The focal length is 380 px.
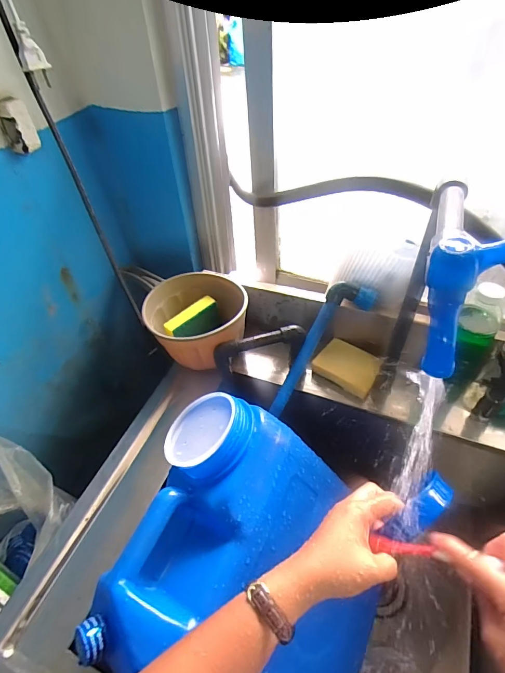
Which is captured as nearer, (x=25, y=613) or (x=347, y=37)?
(x=25, y=613)

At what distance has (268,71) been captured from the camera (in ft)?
1.856

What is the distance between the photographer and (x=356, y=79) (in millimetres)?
561

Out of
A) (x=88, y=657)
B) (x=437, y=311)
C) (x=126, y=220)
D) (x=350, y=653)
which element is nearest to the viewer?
(x=437, y=311)

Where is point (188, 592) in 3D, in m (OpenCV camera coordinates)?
(-0.071, 0.283, 0.422)

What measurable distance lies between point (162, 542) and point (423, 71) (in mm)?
704

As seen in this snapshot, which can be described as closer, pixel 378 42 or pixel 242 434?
pixel 242 434

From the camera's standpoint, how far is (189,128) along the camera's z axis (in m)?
0.588

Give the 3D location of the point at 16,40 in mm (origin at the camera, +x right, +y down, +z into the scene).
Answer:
(-222, -279, 361)

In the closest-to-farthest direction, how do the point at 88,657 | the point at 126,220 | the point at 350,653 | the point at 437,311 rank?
the point at 437,311
the point at 88,657
the point at 350,653
the point at 126,220

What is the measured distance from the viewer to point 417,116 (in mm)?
557

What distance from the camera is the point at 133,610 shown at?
389 millimetres

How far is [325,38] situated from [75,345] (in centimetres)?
62.4

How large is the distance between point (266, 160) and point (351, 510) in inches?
21.85

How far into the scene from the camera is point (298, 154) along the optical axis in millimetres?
648

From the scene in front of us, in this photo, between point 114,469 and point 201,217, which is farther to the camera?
point 201,217

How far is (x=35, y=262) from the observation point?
57.6 cm

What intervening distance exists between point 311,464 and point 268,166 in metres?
0.491

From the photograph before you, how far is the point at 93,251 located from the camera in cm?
66.1

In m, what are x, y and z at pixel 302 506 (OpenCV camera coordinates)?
(0.064, 0.216, 0.488)

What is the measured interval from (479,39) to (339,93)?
7.20 inches

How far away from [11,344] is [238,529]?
0.438m

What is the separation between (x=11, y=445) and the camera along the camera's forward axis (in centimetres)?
60.1
